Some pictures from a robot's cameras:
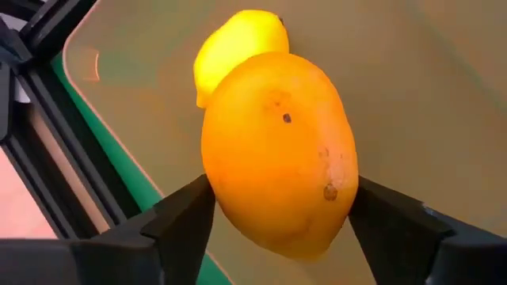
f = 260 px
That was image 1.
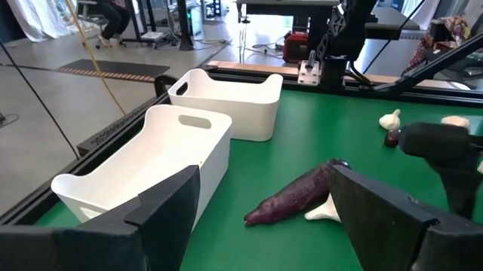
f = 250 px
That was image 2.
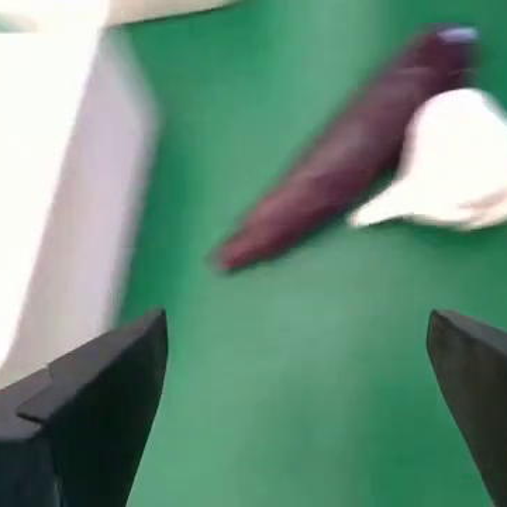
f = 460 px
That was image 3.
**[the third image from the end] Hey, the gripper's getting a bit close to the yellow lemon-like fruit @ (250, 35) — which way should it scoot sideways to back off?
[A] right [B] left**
A

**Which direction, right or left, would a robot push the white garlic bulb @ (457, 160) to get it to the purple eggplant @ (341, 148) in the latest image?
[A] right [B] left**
B

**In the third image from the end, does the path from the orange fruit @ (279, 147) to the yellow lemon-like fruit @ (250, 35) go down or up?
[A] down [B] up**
B

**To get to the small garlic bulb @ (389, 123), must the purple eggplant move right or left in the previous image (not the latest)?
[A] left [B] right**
B

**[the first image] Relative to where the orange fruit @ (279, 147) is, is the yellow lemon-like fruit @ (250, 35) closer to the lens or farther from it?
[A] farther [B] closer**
A

